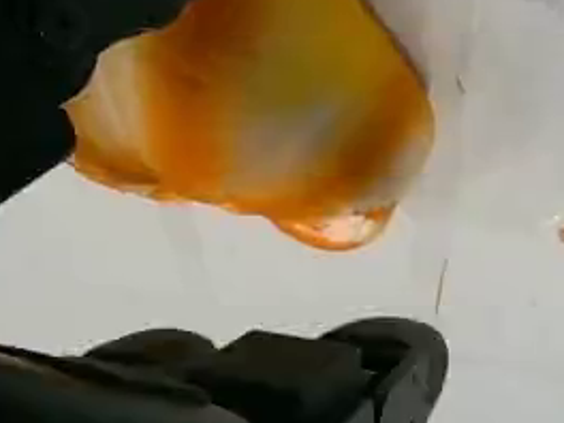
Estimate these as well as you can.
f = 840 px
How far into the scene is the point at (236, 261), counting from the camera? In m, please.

0.305m

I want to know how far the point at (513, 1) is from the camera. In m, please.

0.189m

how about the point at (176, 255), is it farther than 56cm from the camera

nope

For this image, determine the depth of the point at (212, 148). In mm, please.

186mm

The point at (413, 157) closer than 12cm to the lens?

nope

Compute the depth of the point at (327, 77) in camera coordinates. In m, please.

0.187m

